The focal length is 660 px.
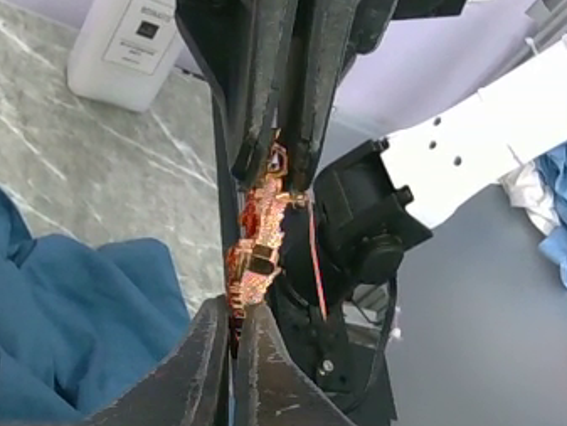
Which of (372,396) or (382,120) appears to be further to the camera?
(382,120)

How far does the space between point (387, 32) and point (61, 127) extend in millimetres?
384

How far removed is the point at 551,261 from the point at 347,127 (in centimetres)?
33.2

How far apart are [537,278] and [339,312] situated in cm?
37.6

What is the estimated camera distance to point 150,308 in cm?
45.3

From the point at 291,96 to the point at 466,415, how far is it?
0.542 metres

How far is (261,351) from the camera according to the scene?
110 mm

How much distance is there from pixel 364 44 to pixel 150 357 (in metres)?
0.312

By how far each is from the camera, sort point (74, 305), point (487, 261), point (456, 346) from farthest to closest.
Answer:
point (487, 261), point (456, 346), point (74, 305)

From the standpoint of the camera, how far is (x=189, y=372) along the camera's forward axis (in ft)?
0.325

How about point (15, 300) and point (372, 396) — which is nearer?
point (15, 300)

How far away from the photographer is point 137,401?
88mm

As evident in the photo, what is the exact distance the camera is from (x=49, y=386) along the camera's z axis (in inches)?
15.14

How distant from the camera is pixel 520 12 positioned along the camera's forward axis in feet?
2.474

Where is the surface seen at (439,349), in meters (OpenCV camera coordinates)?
(0.151, 0.132, 0.636)

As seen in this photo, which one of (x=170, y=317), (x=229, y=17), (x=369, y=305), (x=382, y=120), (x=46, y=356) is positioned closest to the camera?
(x=229, y=17)

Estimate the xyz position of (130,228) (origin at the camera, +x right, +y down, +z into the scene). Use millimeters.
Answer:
(-122, 12, 522)

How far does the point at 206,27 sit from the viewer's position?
172 mm

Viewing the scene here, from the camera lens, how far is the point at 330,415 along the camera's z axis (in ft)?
0.277

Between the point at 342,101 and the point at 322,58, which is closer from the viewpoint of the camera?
the point at 322,58

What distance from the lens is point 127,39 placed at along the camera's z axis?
21.15 inches

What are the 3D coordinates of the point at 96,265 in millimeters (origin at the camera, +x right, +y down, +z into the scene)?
(-126, 36, 442)
